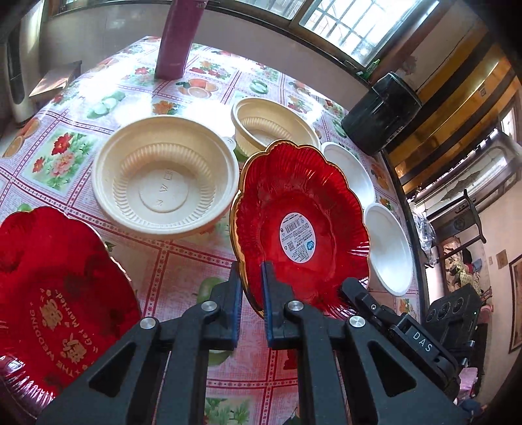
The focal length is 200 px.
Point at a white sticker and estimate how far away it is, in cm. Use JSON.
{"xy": [298, 236], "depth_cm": 17.5}
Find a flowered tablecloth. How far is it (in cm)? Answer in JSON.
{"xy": [183, 265], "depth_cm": 17.9}
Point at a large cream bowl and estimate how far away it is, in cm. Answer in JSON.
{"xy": [165, 175], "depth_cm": 21.3}
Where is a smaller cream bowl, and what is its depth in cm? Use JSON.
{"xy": [274, 126], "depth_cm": 32.4}
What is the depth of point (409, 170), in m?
1.173
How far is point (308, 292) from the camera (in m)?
0.159
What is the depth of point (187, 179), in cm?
22.3
